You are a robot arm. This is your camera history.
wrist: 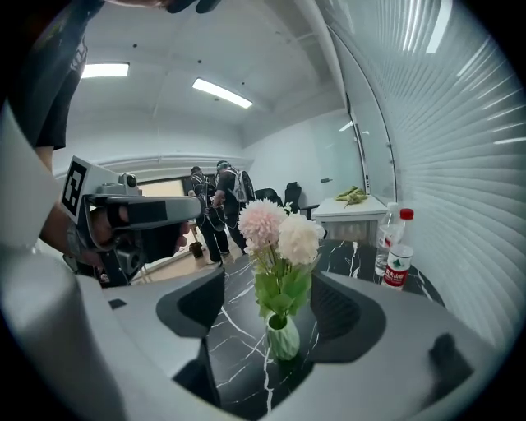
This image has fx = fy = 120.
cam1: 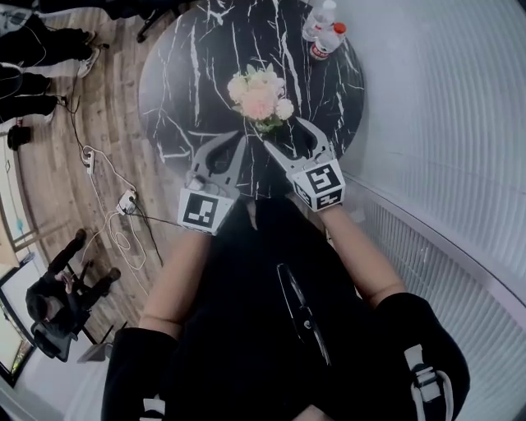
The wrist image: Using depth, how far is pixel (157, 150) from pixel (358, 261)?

3.40 metres

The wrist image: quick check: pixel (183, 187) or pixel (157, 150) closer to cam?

pixel (157, 150)

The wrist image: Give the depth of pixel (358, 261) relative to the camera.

0.39 metres

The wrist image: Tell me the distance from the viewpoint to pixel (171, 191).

2.62 metres

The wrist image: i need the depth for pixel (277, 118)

2.89 metres

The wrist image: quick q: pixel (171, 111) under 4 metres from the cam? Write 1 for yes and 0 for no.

1

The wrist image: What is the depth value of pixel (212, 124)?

2.90 metres

